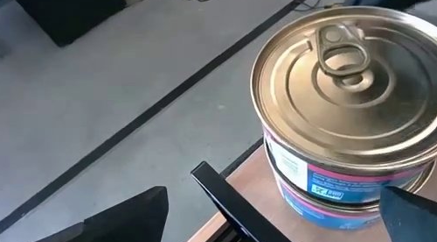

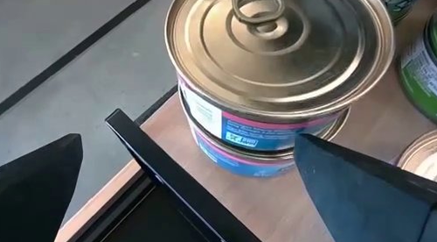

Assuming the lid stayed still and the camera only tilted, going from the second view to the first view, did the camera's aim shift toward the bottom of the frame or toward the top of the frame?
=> toward the top of the frame
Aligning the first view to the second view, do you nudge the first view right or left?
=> left
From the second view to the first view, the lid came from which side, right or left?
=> left
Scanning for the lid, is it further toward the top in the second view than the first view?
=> yes
